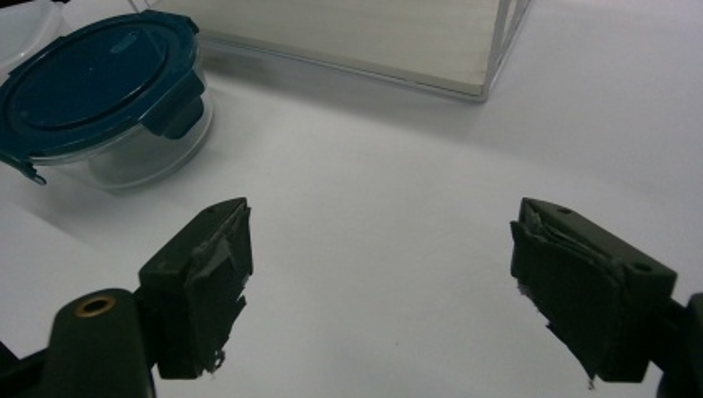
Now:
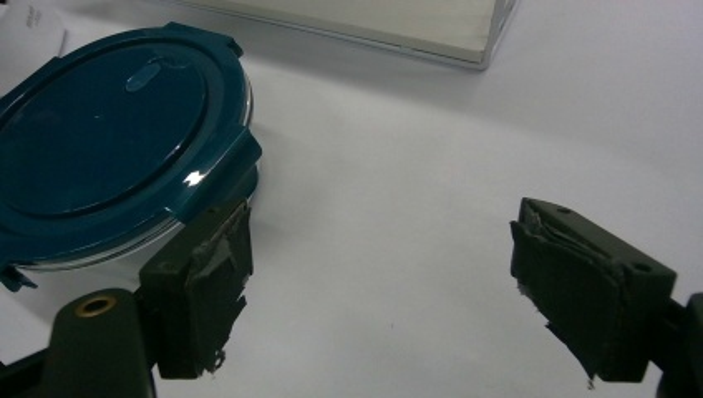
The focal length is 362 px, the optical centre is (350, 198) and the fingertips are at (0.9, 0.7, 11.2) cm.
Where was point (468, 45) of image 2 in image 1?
[468, 79]
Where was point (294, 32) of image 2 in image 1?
[305, 65]
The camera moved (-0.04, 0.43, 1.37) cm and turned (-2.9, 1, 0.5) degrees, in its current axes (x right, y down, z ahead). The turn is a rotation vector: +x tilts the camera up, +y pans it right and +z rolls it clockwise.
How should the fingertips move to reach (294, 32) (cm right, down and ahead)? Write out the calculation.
In image 1: (305, 65)
Lens distortion: small
Corrected for the turn = (305, 65) rotated by (2.9, -1, -0.5) degrees = (296, 44)
Shift in y = 44 - 32 = 12 px
Pixels from centre = 44 - 198 = -154 px
Depth = (focal length × move down - pixels from centre × move ahead) / shift = (362 × 0.43 - (-154) × 1.37) / 12 = (155.66 - (-210.98)) / 12 = 366.64 / 12 = 30.6 cm
Right of the camera ≈ -4.8 cm
Down from the camera ≈ -14.2 cm
From the fingertips = (right, down, depth) - fingertips = (-4.8, -14.2, 30.6) - (0.9, 0.7, 11.2) = (-5.7, -14.9, 19.4) cm
Is that point where the fingertips would close? no
